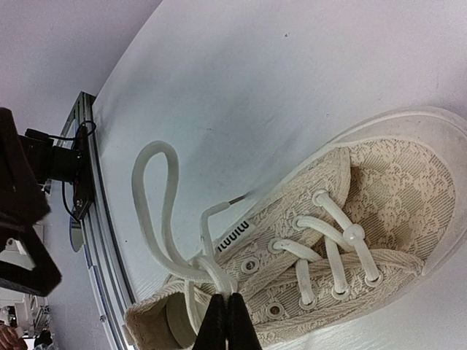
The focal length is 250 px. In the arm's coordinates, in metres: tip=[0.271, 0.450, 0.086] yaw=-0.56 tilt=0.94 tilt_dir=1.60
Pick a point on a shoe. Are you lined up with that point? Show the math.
Shoe: at (307, 235)
Where the gripper would land, going straight down: (233, 301)
Offset right in the image ≈ 0.022 m
Offset up in the image ≈ 0.027 m
Image right, in the arm's axes = (cos(yaw), sin(yaw)) = (cos(-0.56), sin(-0.56)) = (0.847, -0.531)
Image up, in the arm's axes = (-sin(yaw), cos(yaw)) = (0.531, 0.847)
Move = offset right · image right + offset up · image up = 0.022 · (0.847, -0.531) + 0.027 · (0.531, 0.847) = (0.033, 0.011) m
Goal = tip + move = (0.271, 0.450) + (0.033, 0.011) = (0.304, 0.461) m
Distance to move = √(0.033² + 0.011²) = 0.035 m
Lined up (within 0.02 m)? 0.035 ≥ 0.02, so no
